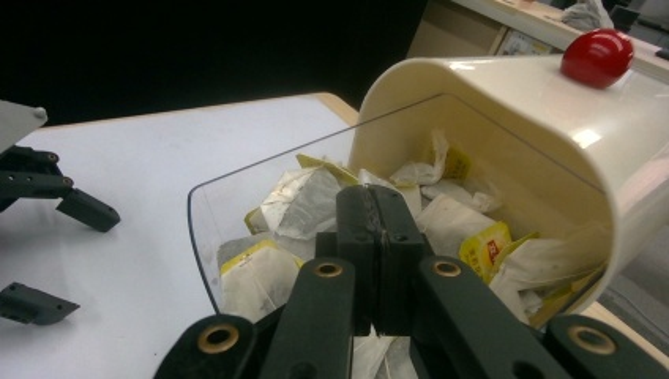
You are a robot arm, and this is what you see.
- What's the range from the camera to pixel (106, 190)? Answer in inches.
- about 12.7 inches
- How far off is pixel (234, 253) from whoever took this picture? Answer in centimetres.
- about 16.4 centimetres
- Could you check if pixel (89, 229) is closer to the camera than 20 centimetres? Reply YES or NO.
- NO
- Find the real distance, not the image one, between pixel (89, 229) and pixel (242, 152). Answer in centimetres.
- about 17.5 centimetres
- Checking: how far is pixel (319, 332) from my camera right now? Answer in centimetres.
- about 5.3 centimetres
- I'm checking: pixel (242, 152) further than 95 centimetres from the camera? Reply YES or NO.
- NO
